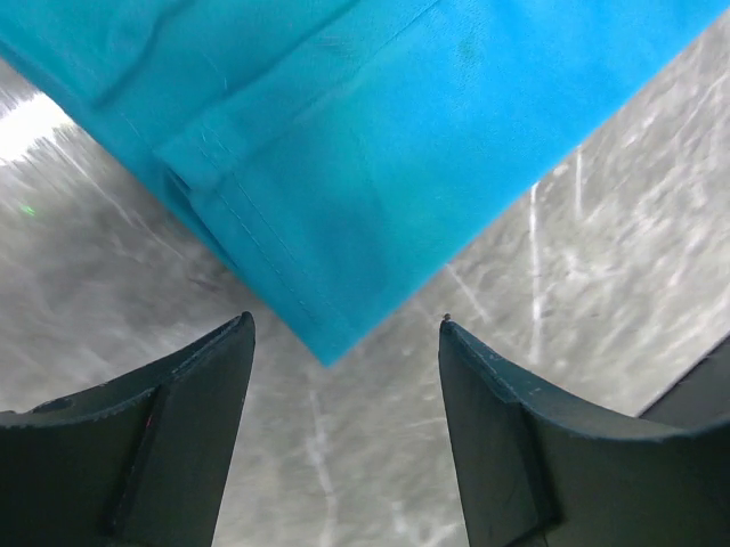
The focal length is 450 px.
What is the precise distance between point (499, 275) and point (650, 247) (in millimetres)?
114

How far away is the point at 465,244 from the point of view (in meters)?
0.203

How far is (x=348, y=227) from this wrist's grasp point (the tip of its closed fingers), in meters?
0.047

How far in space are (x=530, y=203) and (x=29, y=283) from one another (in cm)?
20.6

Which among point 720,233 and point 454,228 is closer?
point 454,228

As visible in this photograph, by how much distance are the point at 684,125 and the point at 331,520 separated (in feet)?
0.938

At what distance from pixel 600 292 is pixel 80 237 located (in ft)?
0.851

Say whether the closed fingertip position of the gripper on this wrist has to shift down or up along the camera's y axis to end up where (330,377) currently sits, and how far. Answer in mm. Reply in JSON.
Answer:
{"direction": "down", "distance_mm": 28}

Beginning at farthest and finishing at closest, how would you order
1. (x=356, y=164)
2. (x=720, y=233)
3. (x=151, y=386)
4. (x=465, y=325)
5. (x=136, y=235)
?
(x=720, y=233) → (x=465, y=325) → (x=356, y=164) → (x=136, y=235) → (x=151, y=386)

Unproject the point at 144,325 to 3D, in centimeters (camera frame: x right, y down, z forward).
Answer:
(-8.0, 1.8, 16.2)

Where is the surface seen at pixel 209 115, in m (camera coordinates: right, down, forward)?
(-0.050, -0.052, 0.143)

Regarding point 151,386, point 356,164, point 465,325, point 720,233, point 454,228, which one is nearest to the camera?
point 151,386

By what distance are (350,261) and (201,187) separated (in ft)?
0.213

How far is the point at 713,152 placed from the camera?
25.8 centimetres

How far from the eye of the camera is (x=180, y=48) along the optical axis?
0.135 meters

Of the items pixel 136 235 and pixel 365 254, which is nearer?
pixel 136 235

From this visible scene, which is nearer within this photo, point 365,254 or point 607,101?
point 365,254

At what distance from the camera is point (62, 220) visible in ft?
0.461

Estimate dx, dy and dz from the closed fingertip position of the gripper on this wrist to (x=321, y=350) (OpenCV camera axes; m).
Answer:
(-0.012, 0.014, 0.040)

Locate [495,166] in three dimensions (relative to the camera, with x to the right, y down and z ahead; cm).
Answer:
(5.8, -4.8, 19.6)

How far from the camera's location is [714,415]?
0.364 meters

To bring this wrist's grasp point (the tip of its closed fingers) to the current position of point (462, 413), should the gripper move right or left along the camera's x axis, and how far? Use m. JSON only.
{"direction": "right", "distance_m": 0.031}

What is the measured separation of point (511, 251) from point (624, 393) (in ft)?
0.553

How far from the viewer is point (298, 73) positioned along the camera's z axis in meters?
0.151

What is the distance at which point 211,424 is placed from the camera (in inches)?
4.29

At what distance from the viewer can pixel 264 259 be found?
16.8cm

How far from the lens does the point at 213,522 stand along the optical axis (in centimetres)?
11.3
